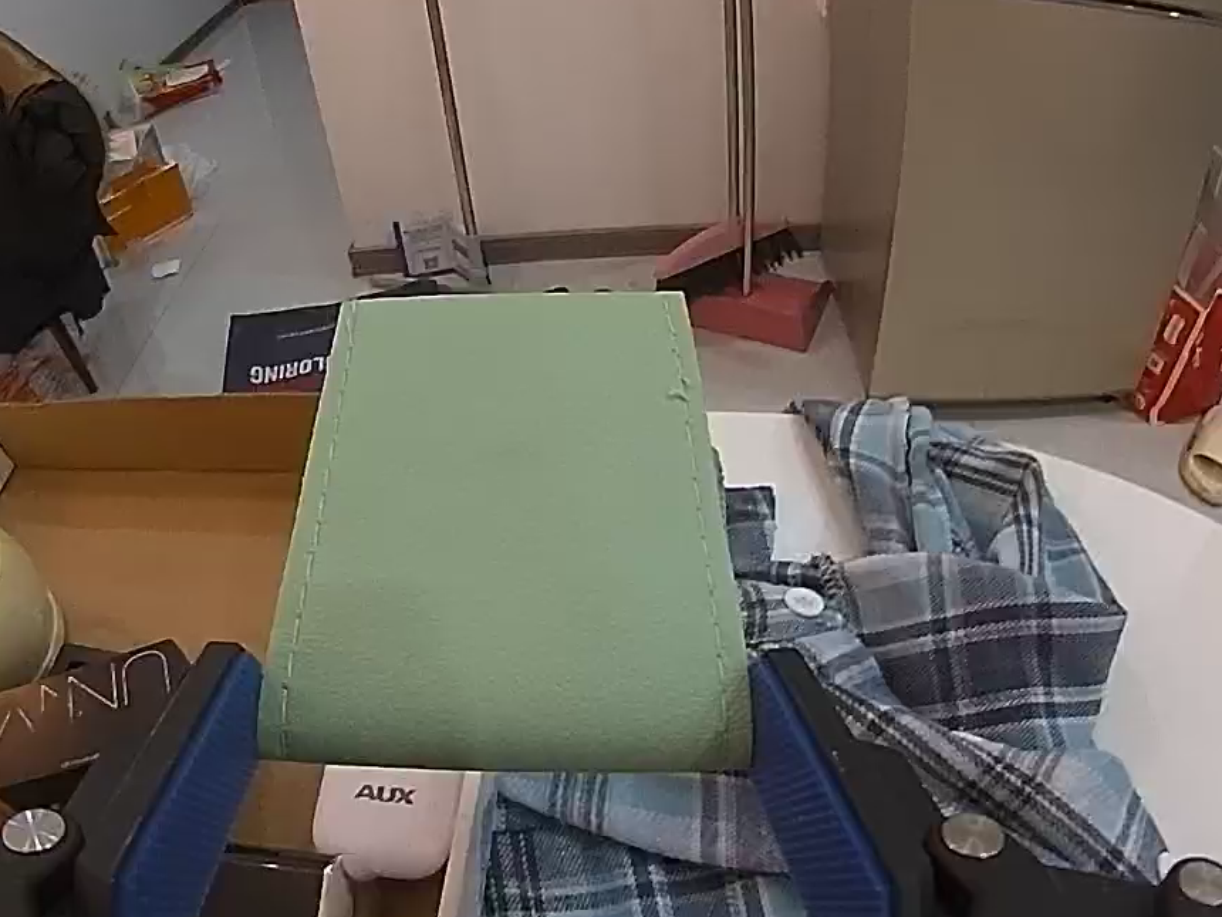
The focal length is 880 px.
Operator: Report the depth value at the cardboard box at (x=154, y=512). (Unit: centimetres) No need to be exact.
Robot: 32 cm.
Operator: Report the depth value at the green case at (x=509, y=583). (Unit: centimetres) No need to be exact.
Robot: 13 cm.
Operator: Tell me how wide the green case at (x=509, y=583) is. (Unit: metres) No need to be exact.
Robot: 0.07 m.
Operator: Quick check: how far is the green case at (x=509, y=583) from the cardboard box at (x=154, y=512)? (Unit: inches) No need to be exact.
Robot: 9 in.
